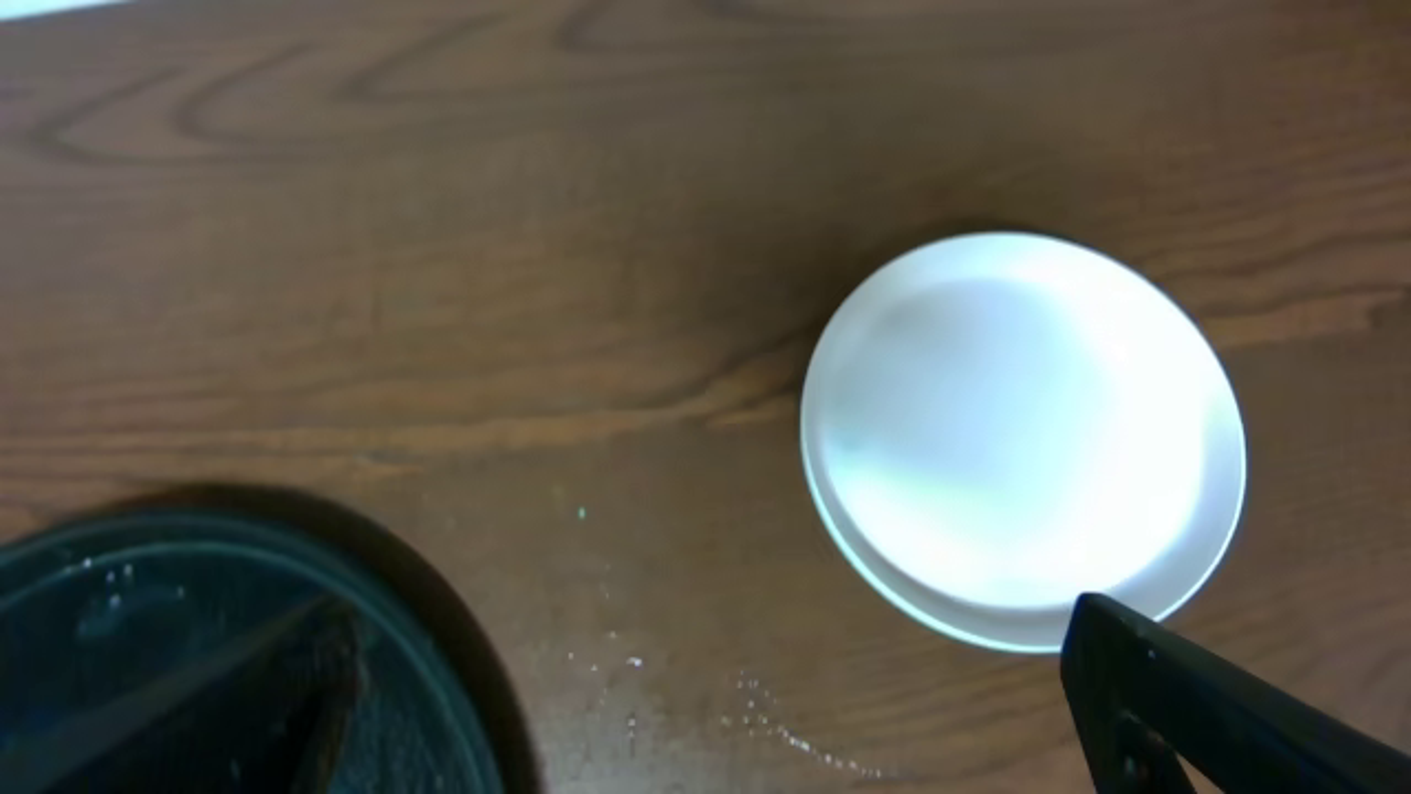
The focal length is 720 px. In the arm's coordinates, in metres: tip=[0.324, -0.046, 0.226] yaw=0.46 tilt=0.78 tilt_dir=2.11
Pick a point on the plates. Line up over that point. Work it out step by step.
Plates: pixel (1015, 420)
Where the gripper would land: (739, 656)
Offset right in the picture ≈ 0.132 m
Offset up in the picture ≈ 0.106 m
Picture right, in the arm's axes = (cos(yaw), sin(yaw)) = (cos(0.46), sin(0.46)) = (0.896, 0.444)
Picture up, in the arm's axes = (-sin(yaw), cos(yaw)) = (-0.444, 0.896)
Move = offset right · picture right + offset up · picture up = 0.132 · (0.896, 0.444) + 0.106 · (-0.444, 0.896) = (0.071, 0.154) m
Goal = tip + move = (0.324, -0.046) + (0.071, 0.154) = (0.395, 0.108) m
Distance to move = √(0.071² + 0.154²) = 0.170 m
Lined up before moving (within 0.02 m)? 0.170 ≥ 0.02, so no
